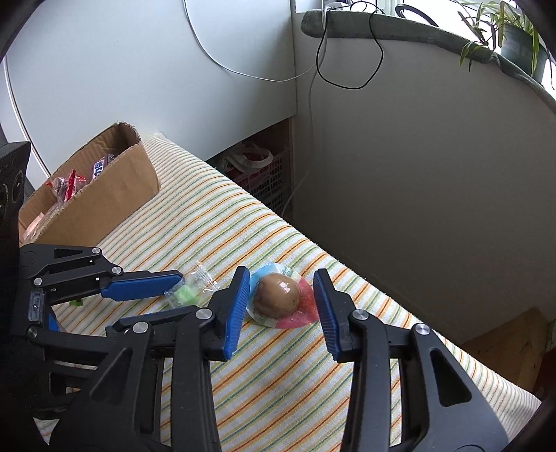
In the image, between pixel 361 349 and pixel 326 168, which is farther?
pixel 326 168

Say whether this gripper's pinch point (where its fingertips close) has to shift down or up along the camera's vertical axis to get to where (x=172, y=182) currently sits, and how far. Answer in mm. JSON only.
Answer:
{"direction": "up", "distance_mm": 77}

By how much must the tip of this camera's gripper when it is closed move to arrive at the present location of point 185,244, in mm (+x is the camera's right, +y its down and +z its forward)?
(-76, -16, 29)

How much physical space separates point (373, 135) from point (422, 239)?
300 mm

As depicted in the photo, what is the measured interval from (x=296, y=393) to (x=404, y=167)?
0.479 m

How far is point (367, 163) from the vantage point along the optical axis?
19.42 inches

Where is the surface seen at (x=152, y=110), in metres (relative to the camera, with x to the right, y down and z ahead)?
(-0.235, -0.203, 0.308)

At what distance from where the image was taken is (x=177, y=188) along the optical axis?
0.666ft

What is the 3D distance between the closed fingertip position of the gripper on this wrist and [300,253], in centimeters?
2.6

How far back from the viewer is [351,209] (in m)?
0.632

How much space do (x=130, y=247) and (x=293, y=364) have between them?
16.6 centimetres

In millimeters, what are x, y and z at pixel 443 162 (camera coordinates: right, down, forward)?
(338, -118, 333)

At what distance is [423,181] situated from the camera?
0.396 metres

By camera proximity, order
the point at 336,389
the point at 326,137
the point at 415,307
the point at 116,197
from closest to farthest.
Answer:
the point at 336,389
the point at 116,197
the point at 326,137
the point at 415,307

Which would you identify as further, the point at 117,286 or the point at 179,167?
the point at 179,167

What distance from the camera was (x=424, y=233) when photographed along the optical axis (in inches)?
18.15

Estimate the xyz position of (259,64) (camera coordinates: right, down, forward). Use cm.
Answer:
(-4.7, -36.3, 40.3)

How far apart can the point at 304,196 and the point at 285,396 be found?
0.735m

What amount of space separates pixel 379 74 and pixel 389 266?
0.566m

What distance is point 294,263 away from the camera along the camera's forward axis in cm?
14.3

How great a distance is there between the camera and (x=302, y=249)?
15.0 centimetres

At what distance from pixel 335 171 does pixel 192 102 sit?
1.387ft

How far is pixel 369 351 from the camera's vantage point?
5.5 centimetres

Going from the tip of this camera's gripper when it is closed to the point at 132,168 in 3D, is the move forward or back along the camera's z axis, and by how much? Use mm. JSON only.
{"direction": "forward", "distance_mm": 33}

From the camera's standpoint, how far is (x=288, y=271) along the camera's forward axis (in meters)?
0.128

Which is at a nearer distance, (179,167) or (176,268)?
(176,268)

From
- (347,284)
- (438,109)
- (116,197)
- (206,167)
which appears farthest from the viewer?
(438,109)
